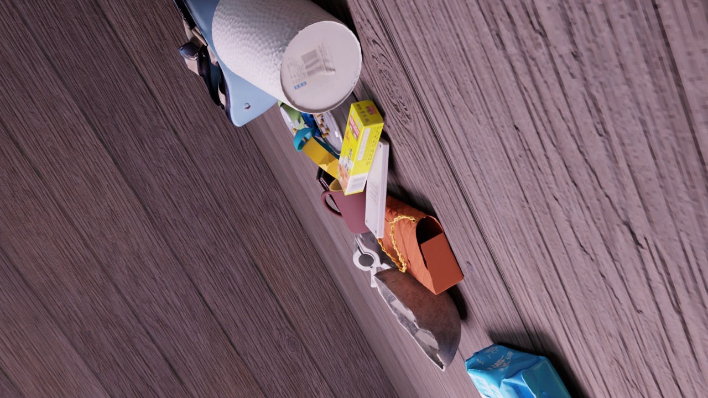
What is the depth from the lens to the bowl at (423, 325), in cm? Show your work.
Edge pixels: (374, 274), (450, 364)
Physical span across the line of sight ≈ 18.2 cm
Apparent span = sqrt((450 - 374)^2 + (364 - 274)^2) = 118 px
Focal length ≈ 510 px
Distance from the camera = focal length * physical span / apparent span = 510 * 18.2 / 118 = 78.7 cm
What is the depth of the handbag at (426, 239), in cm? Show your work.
Edge pixels: (387, 195), (459, 282)
Physical span across the line of sight ≈ 16.1 cm
Apparent span = sqrt((459 - 387)^2 + (282 - 195)^2) = 113 px
Distance from the camera = focal length * physical span / apparent span = 510 * 16.1 / 113 = 72.7 cm
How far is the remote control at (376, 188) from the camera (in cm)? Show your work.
Edge pixels: (381, 139), (375, 237)
Physical span across the line of sight ≈ 13.4 cm
Apparent span = sqrt((381 - 375)^2 + (237 - 139)^2) = 98 px
Distance from the camera = focal length * physical span / apparent span = 510 * 13.4 / 98 = 69.7 cm
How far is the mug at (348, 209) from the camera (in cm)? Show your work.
Edge pixels: (326, 190), (370, 231)
Physical span across the line of sight ≈ 9.9 cm
Apparent span = sqrt((370 - 326)^2 + (231 - 190)^2) = 60 px
Distance from the camera = focal length * physical span / apparent span = 510 * 9.9 / 60 = 84.2 cm
